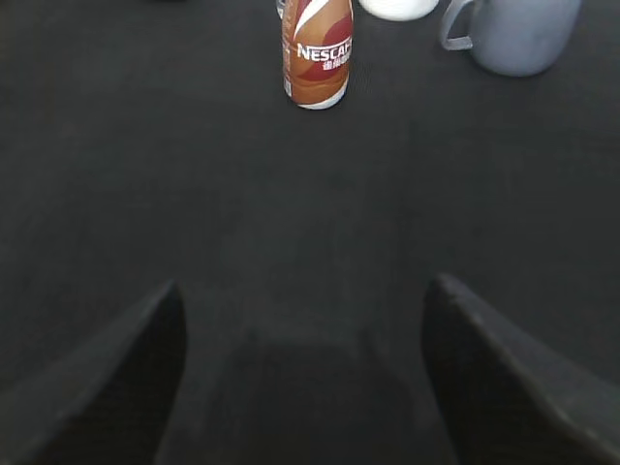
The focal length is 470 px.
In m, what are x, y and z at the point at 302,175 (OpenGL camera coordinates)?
(-0.007, 0.029, -0.349)

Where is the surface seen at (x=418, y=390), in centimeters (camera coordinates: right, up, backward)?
(5.7, -9.5, -25.7)

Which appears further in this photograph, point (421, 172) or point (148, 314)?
point (421, 172)

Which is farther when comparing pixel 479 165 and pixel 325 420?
pixel 479 165

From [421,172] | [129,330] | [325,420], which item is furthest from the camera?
[421,172]

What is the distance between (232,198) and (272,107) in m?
0.098

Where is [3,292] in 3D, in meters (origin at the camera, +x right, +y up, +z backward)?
(-0.193, -0.048, -0.300)

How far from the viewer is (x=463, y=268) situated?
0.299m

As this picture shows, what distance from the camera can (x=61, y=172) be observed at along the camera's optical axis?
1.177 ft

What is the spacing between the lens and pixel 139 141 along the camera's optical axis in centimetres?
37.6

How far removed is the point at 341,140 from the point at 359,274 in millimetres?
119

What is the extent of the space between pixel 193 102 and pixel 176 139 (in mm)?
44

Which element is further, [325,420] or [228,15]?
[228,15]

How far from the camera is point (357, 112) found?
38.7cm

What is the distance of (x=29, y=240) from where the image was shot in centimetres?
32.3

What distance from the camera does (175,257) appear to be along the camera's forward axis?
0.311 meters

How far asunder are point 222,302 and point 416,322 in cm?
11.7

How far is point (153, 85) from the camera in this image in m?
0.415

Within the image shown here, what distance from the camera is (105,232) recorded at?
325mm

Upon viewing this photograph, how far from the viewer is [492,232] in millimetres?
314

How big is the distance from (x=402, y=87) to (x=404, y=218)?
13.6 cm

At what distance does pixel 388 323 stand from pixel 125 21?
1.290 feet

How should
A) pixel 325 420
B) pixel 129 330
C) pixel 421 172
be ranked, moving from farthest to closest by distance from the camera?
pixel 421 172
pixel 325 420
pixel 129 330
